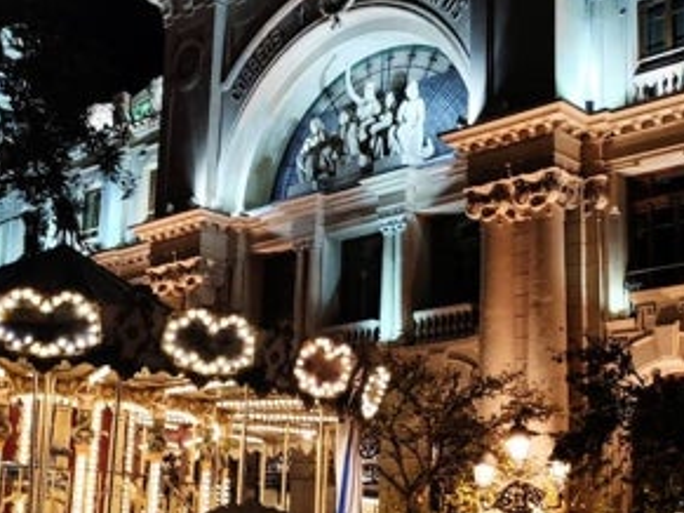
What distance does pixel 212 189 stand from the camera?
3080 centimetres

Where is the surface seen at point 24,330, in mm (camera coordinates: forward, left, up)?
(14122, 3800, -882)

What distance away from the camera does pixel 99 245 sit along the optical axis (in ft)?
114

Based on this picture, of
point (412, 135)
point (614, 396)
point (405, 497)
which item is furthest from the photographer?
point (412, 135)

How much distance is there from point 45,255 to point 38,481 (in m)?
3.01

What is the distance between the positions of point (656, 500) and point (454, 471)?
4.84 m

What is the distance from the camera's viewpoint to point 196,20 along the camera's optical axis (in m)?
32.5

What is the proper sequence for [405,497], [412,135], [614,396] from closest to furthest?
[614,396] → [405,497] → [412,135]

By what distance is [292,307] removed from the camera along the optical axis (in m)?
29.6

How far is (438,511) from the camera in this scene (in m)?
21.8

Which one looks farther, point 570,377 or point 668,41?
point 668,41

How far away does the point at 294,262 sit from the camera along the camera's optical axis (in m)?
30.2

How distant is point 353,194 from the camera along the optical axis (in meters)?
28.5

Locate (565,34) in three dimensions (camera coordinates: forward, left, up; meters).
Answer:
(24.50, -4.37, 4.36)

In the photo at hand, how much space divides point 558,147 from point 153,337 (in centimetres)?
1136

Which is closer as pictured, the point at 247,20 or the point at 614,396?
the point at 614,396

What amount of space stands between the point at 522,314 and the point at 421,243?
183 inches

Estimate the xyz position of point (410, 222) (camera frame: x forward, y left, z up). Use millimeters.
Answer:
(27310, -1510, 755)

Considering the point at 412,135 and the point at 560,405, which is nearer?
the point at 560,405

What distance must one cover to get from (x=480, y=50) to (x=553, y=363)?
716 centimetres

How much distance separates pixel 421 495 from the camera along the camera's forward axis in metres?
21.9

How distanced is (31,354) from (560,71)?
44.3 ft

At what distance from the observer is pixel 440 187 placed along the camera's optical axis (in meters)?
27.1
